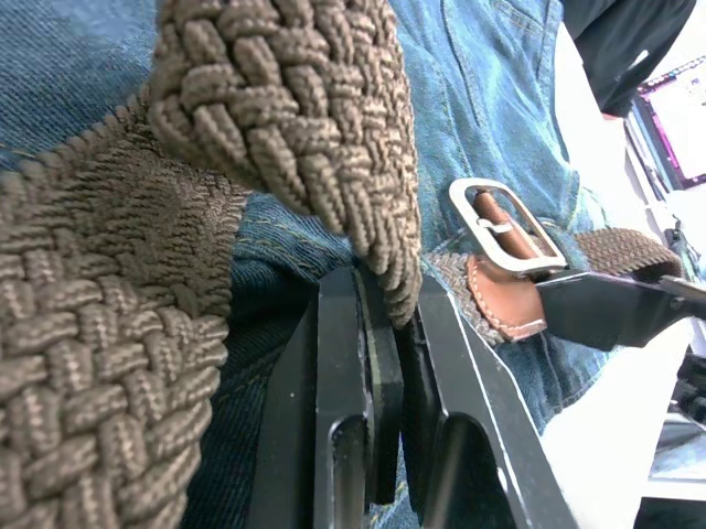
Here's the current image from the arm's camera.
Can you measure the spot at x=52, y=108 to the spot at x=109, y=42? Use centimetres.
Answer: 2.2 cm
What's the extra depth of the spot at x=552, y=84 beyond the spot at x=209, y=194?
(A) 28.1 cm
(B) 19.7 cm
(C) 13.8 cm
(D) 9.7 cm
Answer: (A) 28.1 cm
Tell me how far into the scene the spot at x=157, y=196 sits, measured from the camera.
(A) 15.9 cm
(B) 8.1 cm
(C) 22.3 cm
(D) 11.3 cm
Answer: (B) 8.1 cm
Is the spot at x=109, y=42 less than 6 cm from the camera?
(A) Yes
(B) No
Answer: (B) No
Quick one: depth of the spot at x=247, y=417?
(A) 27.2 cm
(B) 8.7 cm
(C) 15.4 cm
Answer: (B) 8.7 cm
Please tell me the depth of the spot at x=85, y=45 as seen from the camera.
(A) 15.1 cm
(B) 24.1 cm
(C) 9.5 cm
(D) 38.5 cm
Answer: (C) 9.5 cm
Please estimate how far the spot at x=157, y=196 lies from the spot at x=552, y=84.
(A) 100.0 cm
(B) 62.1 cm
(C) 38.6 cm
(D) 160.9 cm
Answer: (C) 38.6 cm
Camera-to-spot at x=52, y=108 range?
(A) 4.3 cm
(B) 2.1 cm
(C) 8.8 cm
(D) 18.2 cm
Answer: (C) 8.8 cm
